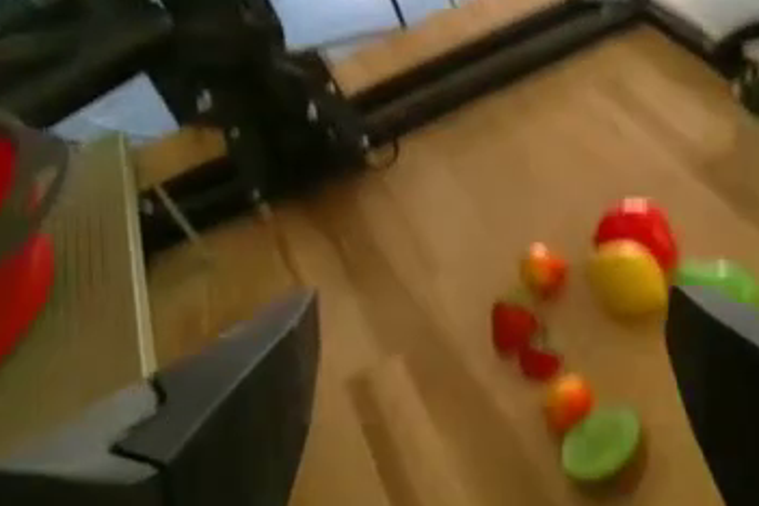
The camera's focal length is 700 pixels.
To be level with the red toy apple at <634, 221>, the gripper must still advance 36.2 centimeters.
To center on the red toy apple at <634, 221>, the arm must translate right.
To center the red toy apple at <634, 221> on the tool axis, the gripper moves 12.7 centimeters right and 14.0 centimeters down.
